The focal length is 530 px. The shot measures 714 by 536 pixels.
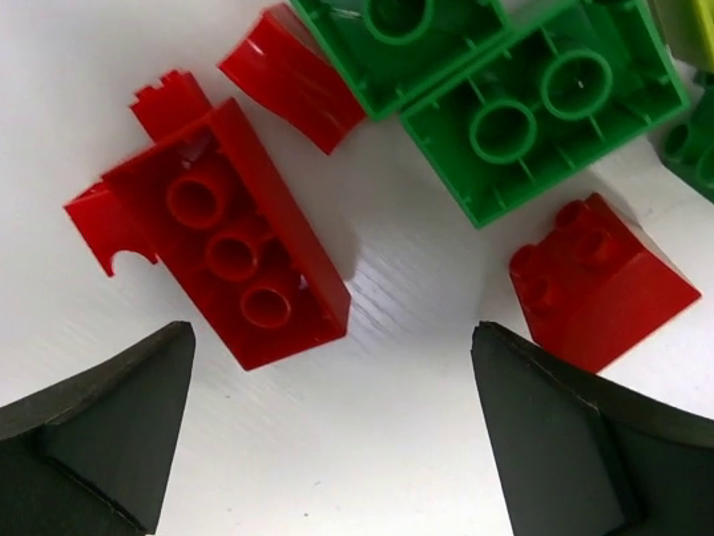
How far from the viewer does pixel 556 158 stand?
4.43 inches

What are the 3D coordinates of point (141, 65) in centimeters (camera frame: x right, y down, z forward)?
(-5.2, -4.9, 12.4)

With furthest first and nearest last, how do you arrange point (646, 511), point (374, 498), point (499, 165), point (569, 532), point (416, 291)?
point (374, 498) → point (416, 291) → point (499, 165) → point (569, 532) → point (646, 511)

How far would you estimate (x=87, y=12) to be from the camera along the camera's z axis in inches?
4.66

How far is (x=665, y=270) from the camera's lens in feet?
0.367

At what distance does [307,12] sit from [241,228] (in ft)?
0.167

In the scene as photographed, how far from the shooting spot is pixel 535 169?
0.115m

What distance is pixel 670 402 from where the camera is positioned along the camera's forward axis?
0.548 feet

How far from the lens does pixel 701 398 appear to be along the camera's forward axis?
0.542 ft

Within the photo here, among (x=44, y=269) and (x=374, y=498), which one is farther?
(x=374, y=498)

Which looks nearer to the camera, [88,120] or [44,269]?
[88,120]

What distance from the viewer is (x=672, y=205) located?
0.134 meters

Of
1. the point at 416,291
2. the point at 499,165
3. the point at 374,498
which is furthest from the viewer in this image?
the point at 374,498

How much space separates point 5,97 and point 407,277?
0.381 feet

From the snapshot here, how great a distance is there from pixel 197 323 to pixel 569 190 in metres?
0.114

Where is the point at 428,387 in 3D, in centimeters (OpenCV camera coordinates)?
(2.3, 3.8, 17.0)

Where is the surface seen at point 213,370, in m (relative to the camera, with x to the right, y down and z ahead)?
(-0.048, 0.034, 0.172)

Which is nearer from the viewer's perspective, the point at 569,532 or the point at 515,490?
the point at 569,532

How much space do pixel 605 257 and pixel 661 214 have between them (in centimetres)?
3.4

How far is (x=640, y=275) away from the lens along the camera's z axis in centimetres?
11.2

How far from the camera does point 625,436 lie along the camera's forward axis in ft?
0.244

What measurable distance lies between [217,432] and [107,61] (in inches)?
5.00

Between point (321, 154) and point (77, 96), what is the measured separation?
0.063 m
